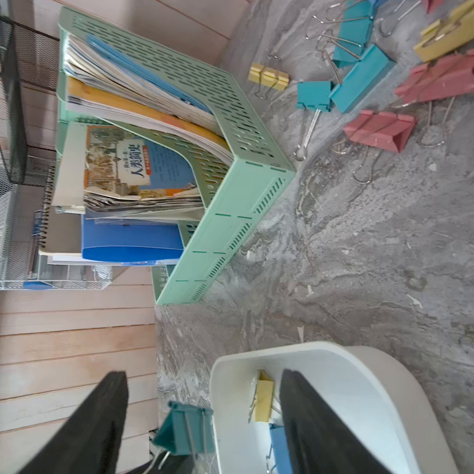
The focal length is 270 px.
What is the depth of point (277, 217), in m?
0.36
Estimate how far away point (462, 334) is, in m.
0.18
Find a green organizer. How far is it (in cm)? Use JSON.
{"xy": [239, 190], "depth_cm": 32.5}
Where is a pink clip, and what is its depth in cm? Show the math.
Position in the image: (384, 129)
Edges: (376, 146), (382, 111)
Size in the image = √((382 − 376)² + (146 − 111)²) = 36 px
Real size ≈ 3.2 cm
Depth = focal length × real size / size in the image = 270 × 3.2 / 36 = 24.0 cm
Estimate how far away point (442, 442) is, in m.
0.18
